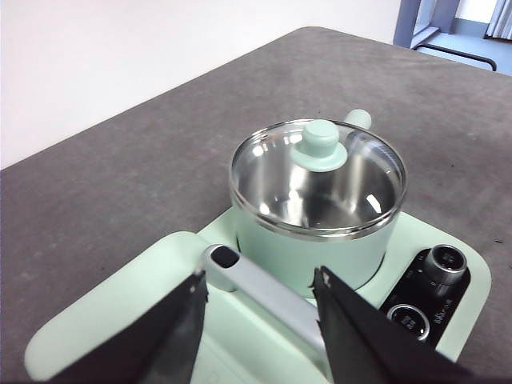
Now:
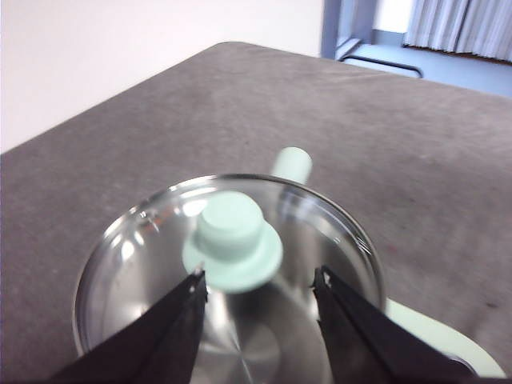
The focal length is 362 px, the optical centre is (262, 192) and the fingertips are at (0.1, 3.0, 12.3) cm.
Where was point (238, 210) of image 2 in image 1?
[327, 127]
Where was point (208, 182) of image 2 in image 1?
[301, 122]
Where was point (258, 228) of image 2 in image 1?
[336, 139]
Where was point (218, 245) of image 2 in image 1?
[313, 144]
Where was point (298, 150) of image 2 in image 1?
[363, 112]
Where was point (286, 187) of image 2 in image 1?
[353, 131]
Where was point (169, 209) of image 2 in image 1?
[280, 135]
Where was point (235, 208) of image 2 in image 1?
[326, 126]
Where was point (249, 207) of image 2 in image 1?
[333, 127]
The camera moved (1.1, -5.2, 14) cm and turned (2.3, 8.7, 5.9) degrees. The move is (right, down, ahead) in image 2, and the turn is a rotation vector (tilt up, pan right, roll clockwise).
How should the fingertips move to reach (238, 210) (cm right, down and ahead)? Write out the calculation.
Match in image 1: (327, 127)
Lens distortion: small
Without the rotation = (327, 127) rotated by (-2.3, -8.7, -5.9) degrees = (265, 139)
Shift in y = 139 − 210 = -71 px
Pixels from centre = 139 − 192 = -53 px
Depth = (focal length × move down − pixels from centre × move ahead) / shift = (362 × (-5.2) − (-53) × 14) / (-71) = (-1882.4 − (-742)) / (-71) = -1140.4 / (-71) = 16.1 cm
Right of the camera = (x − centre x) × depth / focal length = (238 − 262) × 16.1 / 362 = -1.1 cm
Down from the camera = (y − centre y) × depth / focal length = (210 − 192) × 16.1 / 362 = 0.8 cm
Offset = (right, down, depth) − fingertips = (-1.1, 0.8, 16.1) − (0.1, 3.0, 12.3) = (-1.2, -2.2, 3.8) cm
Between the fingers? no
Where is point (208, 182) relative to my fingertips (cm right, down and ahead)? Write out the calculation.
Match in image 1: (301, 122)
Lens distortion: small
Without the rotation = (301, 122) rotated by (-2.3, -8.7, -5.9) degrees = (239, 136)
Shift in y = 136 − 182 = -46 px
Pixels from centre = 136 − 192 = -56 px
Depth = (focal length × move down − pixels from centre × move ahead) / shift = (362 × (-5.2) − (-56) × 14) / (-46) = (-1882.4 − (-784)) / (-46) = -1098.4 / (-46) = 23.9 cm
Right of the camera = (x − centre x) × depth / focal length = (208 − 262) × 23.9 / 362 = -3.6 cm
Down from the camera = (y − centre y) × depth / focal length = (182 − 192) × 23.9 / 362 = -0.7 cm
Offset = (right, down, depth) − fingertips = (-3.6, -0.7, 23.9) − (0.1, 3.0, 12.3) = (-3.7, -3.7, 11.6) cm
Between the fingers? no
